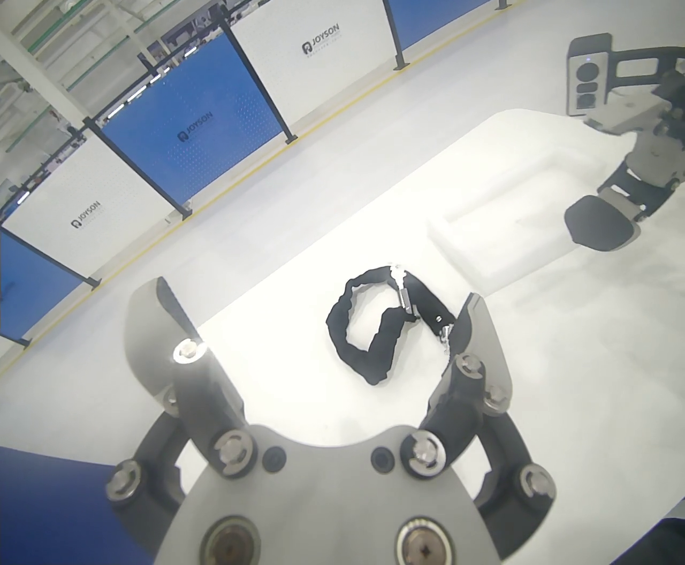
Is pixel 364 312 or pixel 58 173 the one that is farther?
pixel 58 173

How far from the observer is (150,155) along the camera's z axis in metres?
2.48

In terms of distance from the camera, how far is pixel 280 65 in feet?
7.82

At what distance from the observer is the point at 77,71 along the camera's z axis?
3255 mm

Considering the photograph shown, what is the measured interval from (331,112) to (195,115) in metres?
1.45

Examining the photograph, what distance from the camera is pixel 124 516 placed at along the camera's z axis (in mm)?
55

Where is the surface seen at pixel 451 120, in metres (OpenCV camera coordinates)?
(0.869, -1.186, 1.820)

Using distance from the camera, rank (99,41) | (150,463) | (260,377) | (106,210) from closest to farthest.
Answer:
(150,463), (260,377), (106,210), (99,41)

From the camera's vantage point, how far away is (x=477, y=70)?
2066 mm

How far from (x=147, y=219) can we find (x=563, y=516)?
3.69 meters

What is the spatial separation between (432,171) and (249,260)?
157.2 cm

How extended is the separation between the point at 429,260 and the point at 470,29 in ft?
12.53

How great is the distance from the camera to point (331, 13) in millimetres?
2218

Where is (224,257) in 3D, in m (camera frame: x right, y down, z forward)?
(-0.875, -0.207, 2.073)

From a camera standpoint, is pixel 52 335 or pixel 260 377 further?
pixel 52 335

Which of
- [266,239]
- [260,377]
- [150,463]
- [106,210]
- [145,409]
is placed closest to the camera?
[150,463]

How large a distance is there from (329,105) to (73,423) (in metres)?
3.74

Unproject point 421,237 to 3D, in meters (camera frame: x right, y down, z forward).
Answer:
(0.161, -0.082, 0.463)

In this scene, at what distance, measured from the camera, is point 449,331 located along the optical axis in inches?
13.08

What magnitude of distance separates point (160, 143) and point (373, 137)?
81.79 inches

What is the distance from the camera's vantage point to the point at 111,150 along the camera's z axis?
2313mm

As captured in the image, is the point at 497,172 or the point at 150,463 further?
the point at 497,172

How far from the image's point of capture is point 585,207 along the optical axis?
227 millimetres
